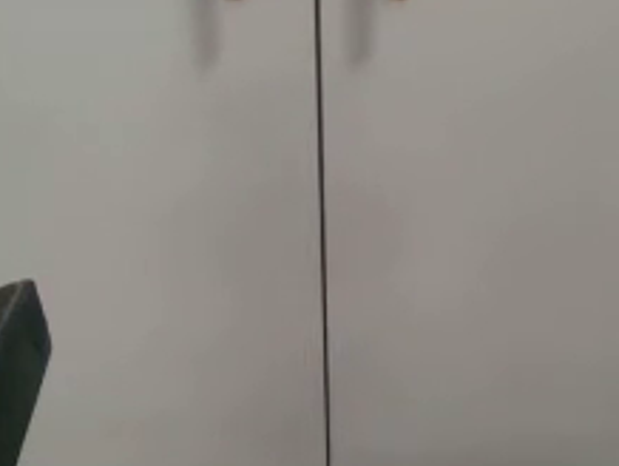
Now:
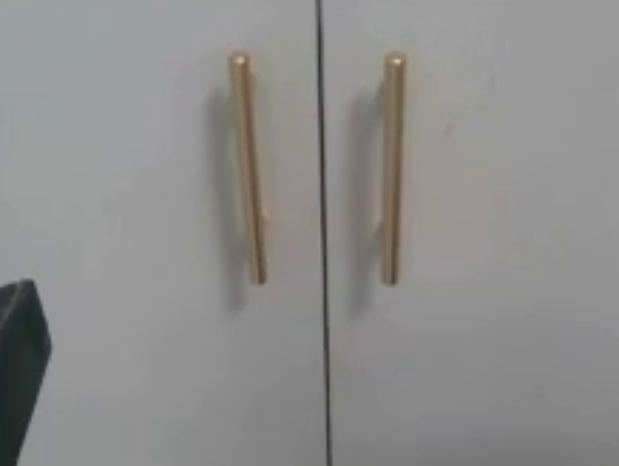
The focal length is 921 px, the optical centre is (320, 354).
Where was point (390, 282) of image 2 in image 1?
out of view
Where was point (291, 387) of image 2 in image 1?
[277, 173]
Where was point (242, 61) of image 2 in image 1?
out of view
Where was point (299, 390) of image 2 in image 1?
[287, 177]
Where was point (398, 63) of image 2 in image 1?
out of view
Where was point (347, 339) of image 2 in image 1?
[345, 101]
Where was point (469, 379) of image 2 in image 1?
[493, 160]
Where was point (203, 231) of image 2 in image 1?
out of view
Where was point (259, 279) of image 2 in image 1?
out of view
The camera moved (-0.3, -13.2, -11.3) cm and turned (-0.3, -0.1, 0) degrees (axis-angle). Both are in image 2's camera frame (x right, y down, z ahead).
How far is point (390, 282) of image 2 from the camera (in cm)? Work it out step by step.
Same point in image 1: out of view, so can't triangulate
Depth by eye ~ 57.2 cm
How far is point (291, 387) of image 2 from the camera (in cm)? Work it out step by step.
Same point in image 1: (277, 173)
Lens distortion: small
Without the rotation = (277, 173) rotated by (0.3, 0.1, 0) degrees = (279, 168)
Parallax in y = 168 - 387 = -219 px
Pixels from centre = 168 - 354 = -186 px
Depth = (focal length * move down - pixels from centre * move ahead) / parallax = (921 * (-13.2) - (-186) * (-11.3)) / (-219) = (-12157.2 - 2101.8) / (-219) = -14259 / (-219) = 65.1 cm
